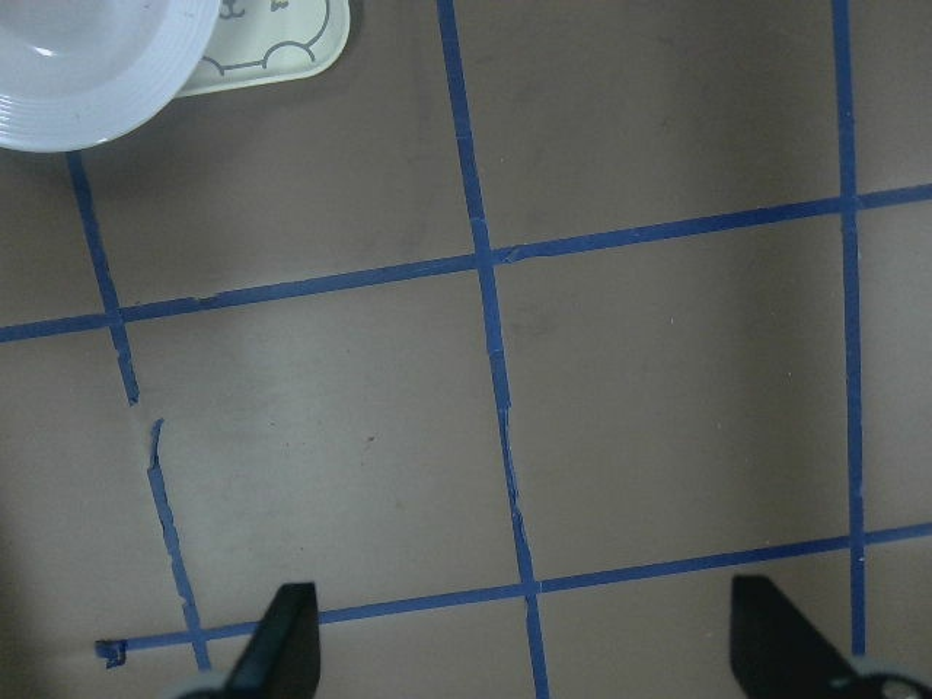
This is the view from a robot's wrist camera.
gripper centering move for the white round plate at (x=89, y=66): Left 24.4 cm, up 20.7 cm.
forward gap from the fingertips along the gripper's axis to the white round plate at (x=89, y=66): 26.9 cm.
